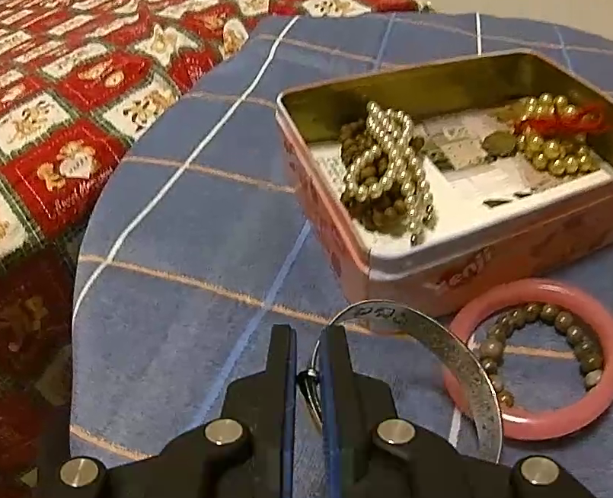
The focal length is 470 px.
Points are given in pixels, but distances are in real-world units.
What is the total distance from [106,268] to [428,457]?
20.3cm

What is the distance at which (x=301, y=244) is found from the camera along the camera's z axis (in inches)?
9.56

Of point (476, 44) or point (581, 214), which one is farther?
point (476, 44)

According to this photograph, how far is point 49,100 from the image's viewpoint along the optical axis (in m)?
0.400

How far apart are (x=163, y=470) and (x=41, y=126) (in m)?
0.403

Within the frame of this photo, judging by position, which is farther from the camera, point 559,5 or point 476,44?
point 559,5

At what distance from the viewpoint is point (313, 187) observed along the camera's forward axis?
0.728 ft

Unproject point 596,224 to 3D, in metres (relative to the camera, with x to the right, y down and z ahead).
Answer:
(0.145, -0.010, 0.202)

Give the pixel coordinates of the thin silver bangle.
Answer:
[439, 366]

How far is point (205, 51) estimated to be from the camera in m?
0.451

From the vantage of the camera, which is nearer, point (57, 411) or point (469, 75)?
point (469, 75)

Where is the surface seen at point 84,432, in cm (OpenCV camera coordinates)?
(-8.7, 7.4, 16.1)

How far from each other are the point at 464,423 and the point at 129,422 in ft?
0.421

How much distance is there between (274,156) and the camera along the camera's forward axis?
299 mm

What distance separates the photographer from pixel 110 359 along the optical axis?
189 mm

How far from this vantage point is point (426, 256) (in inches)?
6.87

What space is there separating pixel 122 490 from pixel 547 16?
1.551 metres

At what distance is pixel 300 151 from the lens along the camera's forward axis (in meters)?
0.229
